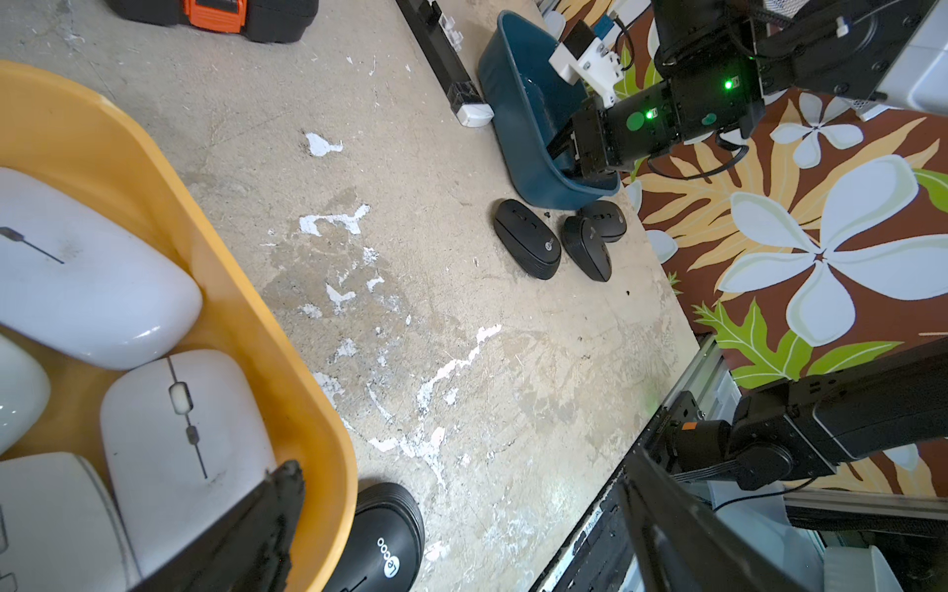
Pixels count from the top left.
Operator: gripper goes 30 cm forward, fingertips past the yellow bin @ (110,169)?
Robot: yes
Operator: Is advancing the gripper 45 cm too little to take its fingertips up to the black mice @ (528,237)?
Robot: no
Operator: The yellow bin @ (110,169) stays where it is. Does the black mice @ (528,237) need to be moved left or right to reach it?
Robot: left
Operator: Are the gripper's fingertips right or left of the white mice @ (189,453) from this viewpoint?
Robot: right
Operator: Toward the white mice @ (189,453), does the yellow bin @ (110,169) need to move up or down in the image?
Robot: down
Operator: Answer down or up: on screen, which way is the black mice @ (528,237) from the white mice @ (189,453)?
Robot: up
